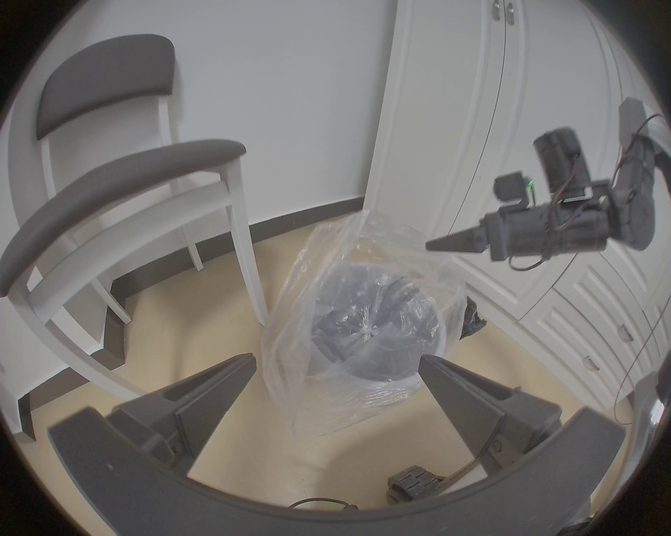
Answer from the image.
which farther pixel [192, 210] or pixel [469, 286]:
pixel [469, 286]
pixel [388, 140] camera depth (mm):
587
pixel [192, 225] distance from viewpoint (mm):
528
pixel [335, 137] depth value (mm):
725
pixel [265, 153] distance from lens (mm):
573
